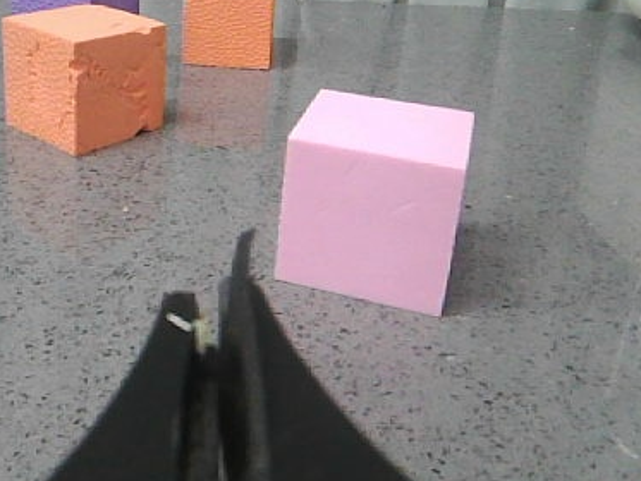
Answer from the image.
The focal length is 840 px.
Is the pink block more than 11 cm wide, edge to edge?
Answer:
no
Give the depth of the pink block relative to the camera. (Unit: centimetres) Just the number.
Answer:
29.9
